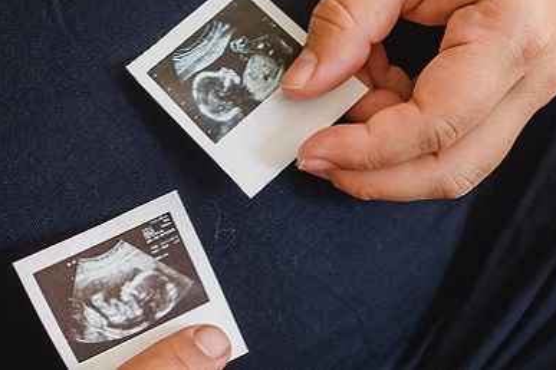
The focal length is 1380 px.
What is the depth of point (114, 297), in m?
0.483
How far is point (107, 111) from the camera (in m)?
0.487
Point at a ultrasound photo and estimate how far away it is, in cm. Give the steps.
Location: (122, 287)
Opposite edges: (56, 317), (188, 255)
Apparent size = sqrt((188 - 56)^2 + (317 - 255)^2) = 146 px
Actual size: about 5.1 cm
Depth = focal length * actual size / apparent size = 1380 * 5.1 / 146 = 48.2 cm
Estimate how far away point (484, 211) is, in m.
0.510
